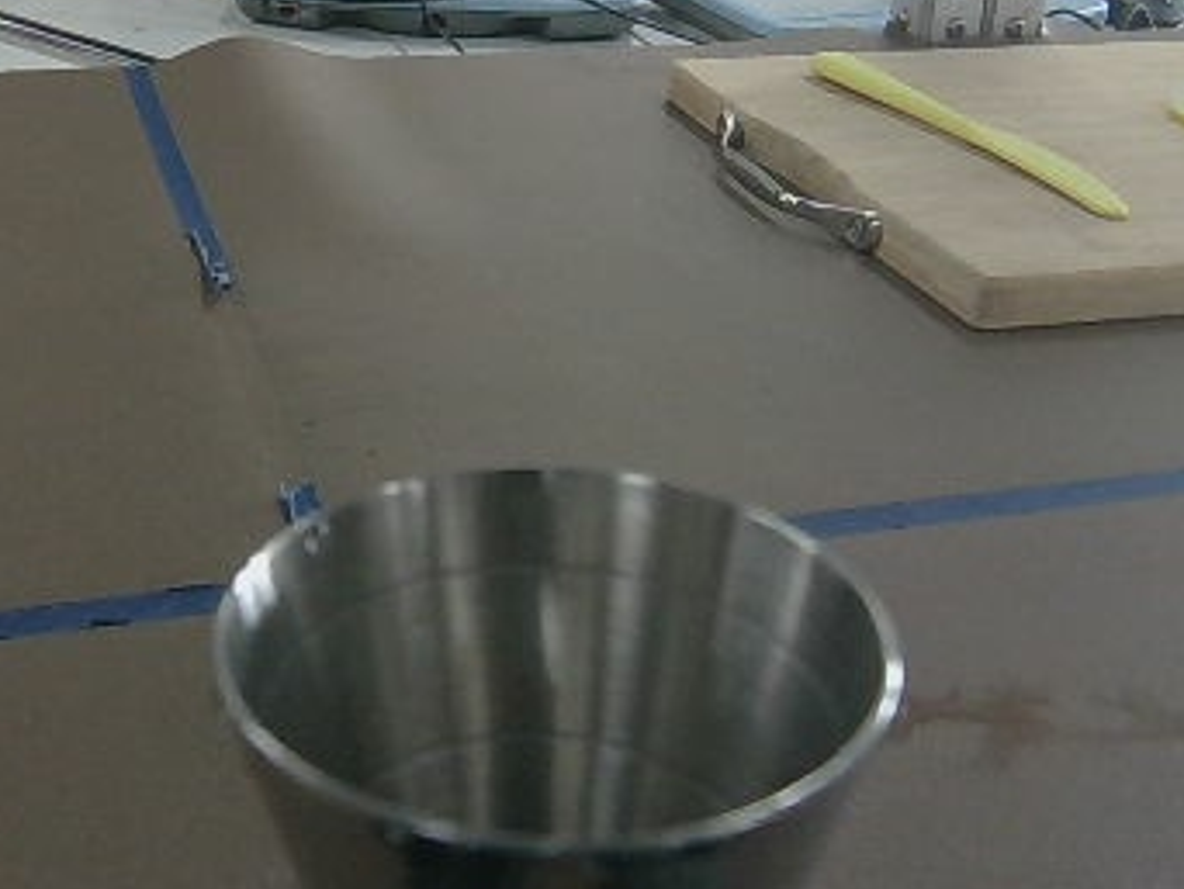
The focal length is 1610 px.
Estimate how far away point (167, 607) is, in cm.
33.5
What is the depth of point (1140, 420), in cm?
42.8
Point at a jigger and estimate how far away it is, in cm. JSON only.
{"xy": [555, 714], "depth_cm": 19.3}
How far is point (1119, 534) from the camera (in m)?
0.375
